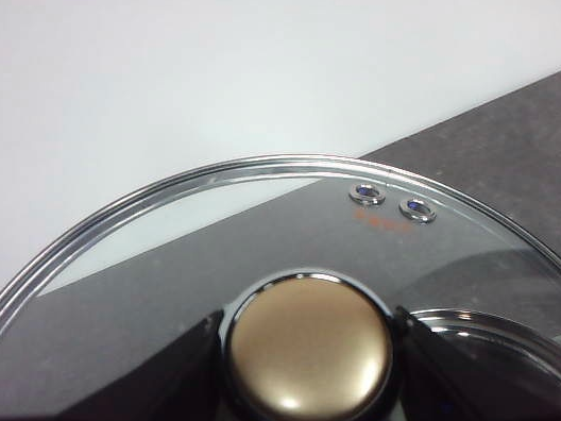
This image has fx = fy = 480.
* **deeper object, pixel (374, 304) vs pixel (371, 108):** Pixel (371, 108).
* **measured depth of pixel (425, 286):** 17.0 cm.
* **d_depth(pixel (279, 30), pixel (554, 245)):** 10.8 cm.
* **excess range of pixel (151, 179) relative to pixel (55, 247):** 58.7 cm.
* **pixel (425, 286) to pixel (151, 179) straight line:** 64.9 cm.
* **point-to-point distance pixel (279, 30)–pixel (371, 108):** 22.0 cm.
